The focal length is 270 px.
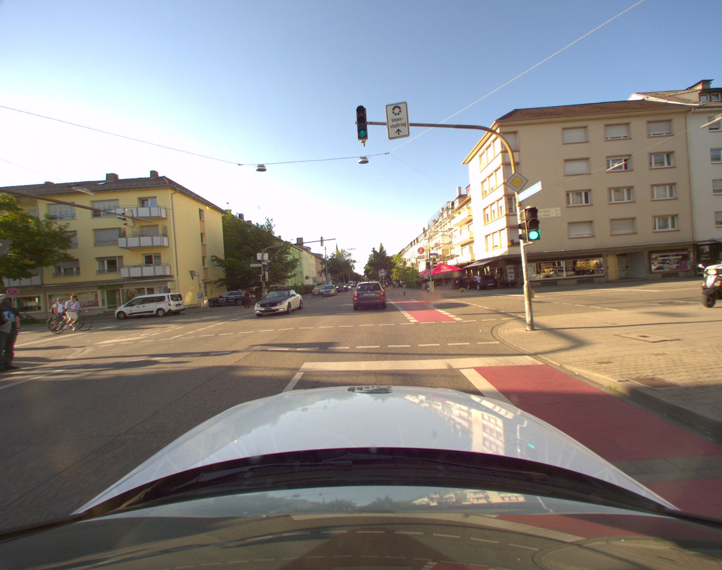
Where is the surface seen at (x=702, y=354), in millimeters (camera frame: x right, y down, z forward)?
(5171, 1082, 4153)

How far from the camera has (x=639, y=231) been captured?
935 inches

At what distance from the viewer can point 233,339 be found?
317 inches

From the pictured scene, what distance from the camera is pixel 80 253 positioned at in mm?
26440

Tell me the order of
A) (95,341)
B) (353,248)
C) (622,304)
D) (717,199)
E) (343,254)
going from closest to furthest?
(622,304)
(95,341)
(717,199)
(353,248)
(343,254)

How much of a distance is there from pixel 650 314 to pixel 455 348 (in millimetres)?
6392

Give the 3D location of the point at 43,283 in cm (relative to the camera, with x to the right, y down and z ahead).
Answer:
(-3159, -1, 2648)

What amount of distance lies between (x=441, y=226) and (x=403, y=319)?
43.6 meters

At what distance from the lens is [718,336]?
5.09 m

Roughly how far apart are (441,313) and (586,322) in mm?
4657

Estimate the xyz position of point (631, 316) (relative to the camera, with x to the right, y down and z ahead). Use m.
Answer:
(7.47, 0.92, 7.59)

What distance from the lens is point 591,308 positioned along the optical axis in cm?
975

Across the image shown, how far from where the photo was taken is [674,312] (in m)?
7.70

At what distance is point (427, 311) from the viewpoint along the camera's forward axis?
11.9m

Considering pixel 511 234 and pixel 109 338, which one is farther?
pixel 511 234

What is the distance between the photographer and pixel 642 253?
944 inches

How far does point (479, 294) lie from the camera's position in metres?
20.9

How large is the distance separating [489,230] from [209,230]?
32.2 metres

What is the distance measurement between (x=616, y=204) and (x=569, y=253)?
584 cm

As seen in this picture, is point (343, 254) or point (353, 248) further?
point (343, 254)

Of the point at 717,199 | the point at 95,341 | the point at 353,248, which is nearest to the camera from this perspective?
the point at 95,341

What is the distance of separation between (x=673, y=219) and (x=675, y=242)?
127 inches

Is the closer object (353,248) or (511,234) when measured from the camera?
(511,234)
